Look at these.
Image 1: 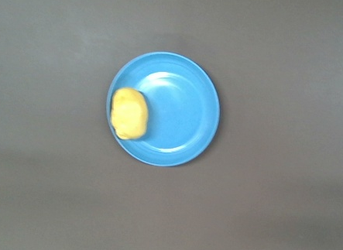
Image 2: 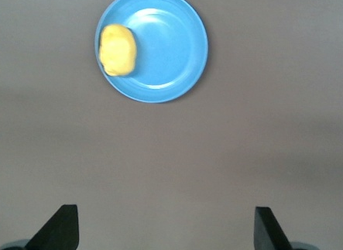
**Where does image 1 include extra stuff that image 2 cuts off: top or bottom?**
top

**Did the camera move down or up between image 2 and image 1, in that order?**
up

